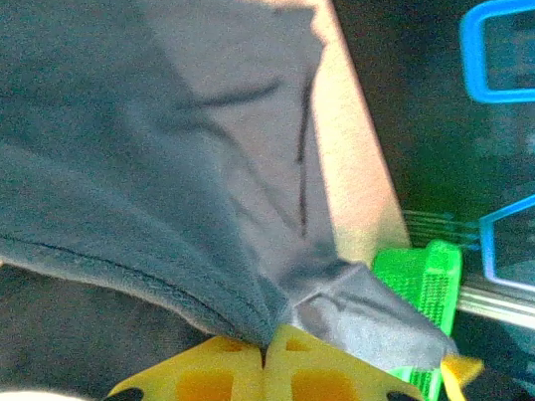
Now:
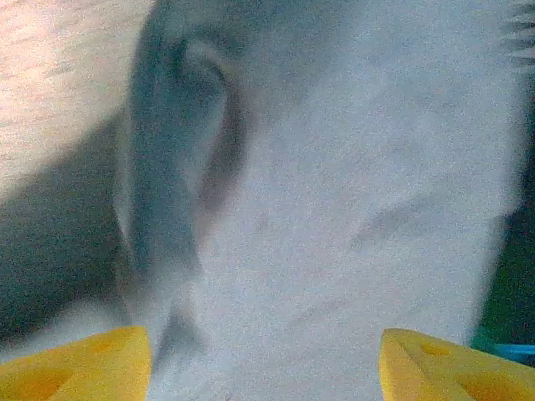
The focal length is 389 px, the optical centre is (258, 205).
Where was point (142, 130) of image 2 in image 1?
out of view
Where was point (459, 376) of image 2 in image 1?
on the gripper
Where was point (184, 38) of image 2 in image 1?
out of view
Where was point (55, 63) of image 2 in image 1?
out of view
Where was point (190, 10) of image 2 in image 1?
out of view
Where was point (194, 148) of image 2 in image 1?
out of view
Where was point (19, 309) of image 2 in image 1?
out of view
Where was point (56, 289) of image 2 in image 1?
out of view
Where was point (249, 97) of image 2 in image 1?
out of view
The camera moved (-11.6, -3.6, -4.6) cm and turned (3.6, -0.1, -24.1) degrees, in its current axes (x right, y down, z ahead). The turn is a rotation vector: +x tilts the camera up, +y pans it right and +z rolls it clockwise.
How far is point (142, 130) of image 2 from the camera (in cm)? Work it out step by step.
Same point in image 1: out of view, so can't triangulate
Estimated depth ≈ 20.2 cm
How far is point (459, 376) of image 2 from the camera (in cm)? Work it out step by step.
Same point in image 1: it moves with the camera, so can't triangulate
Estimated depth ≈ 6.9 cm
